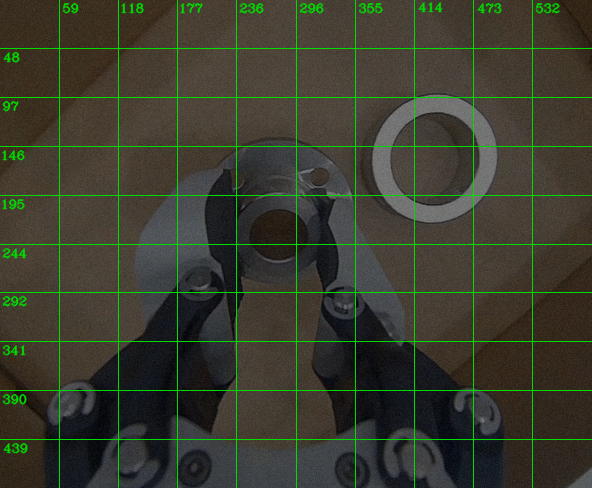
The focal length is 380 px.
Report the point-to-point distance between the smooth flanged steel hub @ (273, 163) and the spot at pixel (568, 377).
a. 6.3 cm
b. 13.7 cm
b. 13.7 cm
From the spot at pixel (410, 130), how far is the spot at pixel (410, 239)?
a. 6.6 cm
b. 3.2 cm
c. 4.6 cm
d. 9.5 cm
c. 4.6 cm
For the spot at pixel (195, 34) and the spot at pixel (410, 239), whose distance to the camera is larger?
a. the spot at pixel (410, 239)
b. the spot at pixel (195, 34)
a. the spot at pixel (410, 239)
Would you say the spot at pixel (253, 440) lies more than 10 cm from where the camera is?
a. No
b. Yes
b. Yes
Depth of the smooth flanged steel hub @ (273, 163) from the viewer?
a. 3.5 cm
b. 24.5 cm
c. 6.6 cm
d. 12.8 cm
d. 12.8 cm
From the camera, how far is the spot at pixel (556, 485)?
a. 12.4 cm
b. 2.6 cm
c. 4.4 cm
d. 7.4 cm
a. 12.4 cm
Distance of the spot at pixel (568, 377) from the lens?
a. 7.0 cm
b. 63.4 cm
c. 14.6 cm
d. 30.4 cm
c. 14.6 cm
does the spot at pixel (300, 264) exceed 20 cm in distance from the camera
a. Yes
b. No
b. No
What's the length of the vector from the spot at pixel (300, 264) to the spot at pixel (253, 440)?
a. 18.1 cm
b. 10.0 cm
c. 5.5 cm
b. 10.0 cm
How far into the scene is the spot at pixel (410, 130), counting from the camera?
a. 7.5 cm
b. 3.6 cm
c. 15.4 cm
c. 15.4 cm
